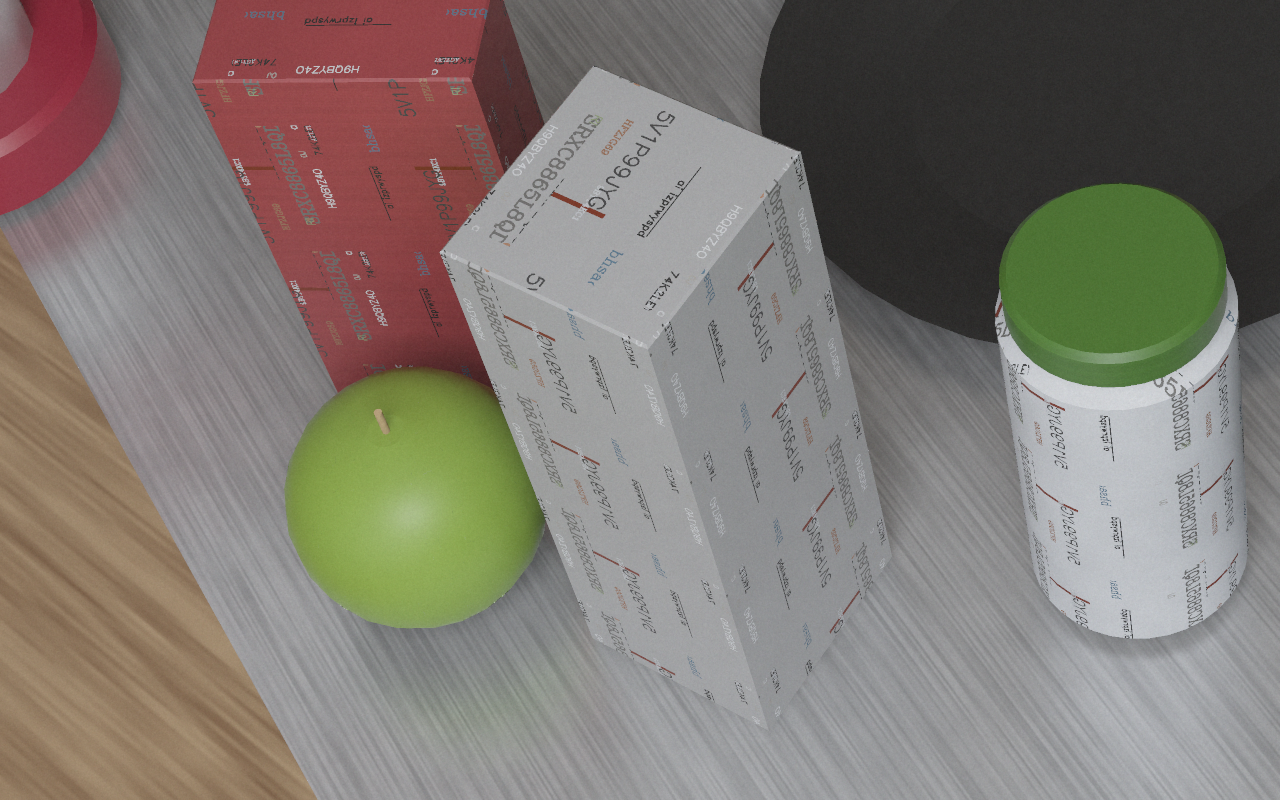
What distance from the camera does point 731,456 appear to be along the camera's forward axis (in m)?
0.83

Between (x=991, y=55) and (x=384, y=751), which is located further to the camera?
(x=991, y=55)

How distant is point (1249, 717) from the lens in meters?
0.90

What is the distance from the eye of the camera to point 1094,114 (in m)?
1.03

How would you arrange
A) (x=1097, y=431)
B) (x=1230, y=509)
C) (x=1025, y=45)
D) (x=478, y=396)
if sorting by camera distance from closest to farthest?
1. (x=1097, y=431)
2. (x=1230, y=509)
3. (x=478, y=396)
4. (x=1025, y=45)

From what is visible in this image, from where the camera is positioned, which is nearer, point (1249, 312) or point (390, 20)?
point (390, 20)

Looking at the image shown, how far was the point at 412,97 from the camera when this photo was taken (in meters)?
0.88

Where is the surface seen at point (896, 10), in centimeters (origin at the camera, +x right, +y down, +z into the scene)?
(9.0, -13.7, 107.1)

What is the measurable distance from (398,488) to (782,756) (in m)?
0.14

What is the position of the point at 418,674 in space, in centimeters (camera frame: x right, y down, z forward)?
(-7.0, 8.7, 96.4)

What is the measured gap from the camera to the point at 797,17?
3.509 feet

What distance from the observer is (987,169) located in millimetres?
1030

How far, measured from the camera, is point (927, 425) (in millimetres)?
981

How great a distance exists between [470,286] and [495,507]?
0.14 meters

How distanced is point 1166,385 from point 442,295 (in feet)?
0.82

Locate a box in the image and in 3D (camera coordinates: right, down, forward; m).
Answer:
(369, 159), at (-0.080, -0.071, 0.903)

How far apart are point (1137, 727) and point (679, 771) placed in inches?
5.45

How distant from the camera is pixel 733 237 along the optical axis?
0.78 meters
